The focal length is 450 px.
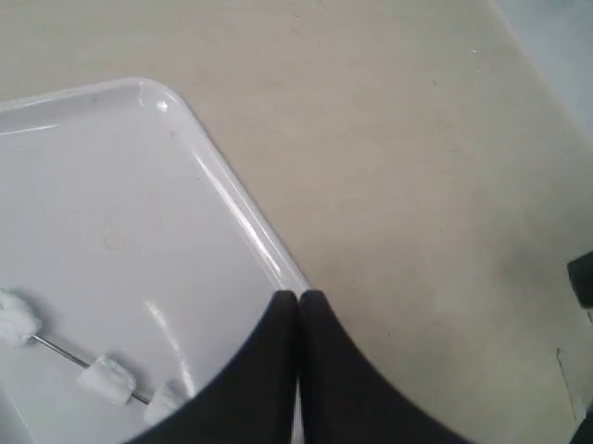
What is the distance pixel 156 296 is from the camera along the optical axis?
0.270 metres

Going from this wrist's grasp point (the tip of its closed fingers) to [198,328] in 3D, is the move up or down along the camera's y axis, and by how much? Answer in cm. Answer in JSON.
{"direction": "down", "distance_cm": 4.5}

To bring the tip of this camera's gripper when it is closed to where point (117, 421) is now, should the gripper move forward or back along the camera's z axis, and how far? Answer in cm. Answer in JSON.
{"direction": "forward", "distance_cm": 11.2}

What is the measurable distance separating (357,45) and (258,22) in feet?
0.435

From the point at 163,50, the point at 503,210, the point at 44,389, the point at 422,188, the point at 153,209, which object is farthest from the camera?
the point at 503,210

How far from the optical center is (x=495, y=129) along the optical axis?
611mm

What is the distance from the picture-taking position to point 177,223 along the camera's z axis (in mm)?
299

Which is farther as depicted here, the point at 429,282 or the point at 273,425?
the point at 429,282

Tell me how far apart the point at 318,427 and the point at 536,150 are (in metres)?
0.680

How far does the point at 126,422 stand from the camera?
233mm

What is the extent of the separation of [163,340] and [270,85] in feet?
0.813

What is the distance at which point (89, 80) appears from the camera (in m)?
0.320

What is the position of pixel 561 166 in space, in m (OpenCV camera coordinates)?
(0.384, -0.049, 0.664)

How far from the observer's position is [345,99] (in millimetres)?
467

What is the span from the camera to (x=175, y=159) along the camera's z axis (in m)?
0.322

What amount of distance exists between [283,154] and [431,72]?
0.998 ft

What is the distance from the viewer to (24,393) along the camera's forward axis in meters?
0.217

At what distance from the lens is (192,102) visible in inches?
14.11

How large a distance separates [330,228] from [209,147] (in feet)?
0.383

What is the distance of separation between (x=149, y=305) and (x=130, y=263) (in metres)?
0.028

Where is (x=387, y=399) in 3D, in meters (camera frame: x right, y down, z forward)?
(0.014, 0.030, 0.071)

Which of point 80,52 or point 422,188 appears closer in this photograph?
point 80,52

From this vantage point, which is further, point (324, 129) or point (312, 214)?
point (324, 129)

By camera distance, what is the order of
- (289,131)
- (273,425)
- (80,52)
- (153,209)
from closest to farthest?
(273,425), (153,209), (80,52), (289,131)

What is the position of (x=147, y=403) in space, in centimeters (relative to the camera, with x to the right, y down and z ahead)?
(-7.6, 10.4, 23.7)

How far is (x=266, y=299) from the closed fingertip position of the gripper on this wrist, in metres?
0.192

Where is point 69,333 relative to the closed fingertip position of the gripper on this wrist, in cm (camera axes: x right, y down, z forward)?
(-11.8, 3.7, 11.8)
